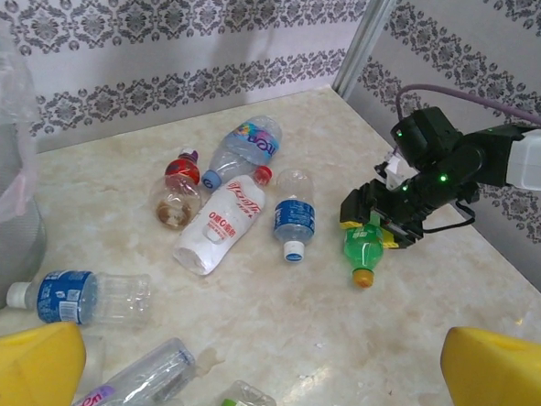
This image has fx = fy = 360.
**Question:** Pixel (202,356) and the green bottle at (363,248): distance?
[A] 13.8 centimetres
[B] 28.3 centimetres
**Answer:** B

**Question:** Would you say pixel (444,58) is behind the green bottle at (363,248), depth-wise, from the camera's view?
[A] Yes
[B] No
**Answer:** A

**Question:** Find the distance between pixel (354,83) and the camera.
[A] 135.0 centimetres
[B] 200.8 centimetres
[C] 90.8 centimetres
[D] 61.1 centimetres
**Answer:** C

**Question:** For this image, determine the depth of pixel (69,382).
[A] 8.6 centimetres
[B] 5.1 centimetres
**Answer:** A

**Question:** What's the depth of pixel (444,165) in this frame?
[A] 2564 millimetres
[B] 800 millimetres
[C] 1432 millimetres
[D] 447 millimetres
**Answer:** D

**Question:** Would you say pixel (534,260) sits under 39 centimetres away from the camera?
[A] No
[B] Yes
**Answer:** A

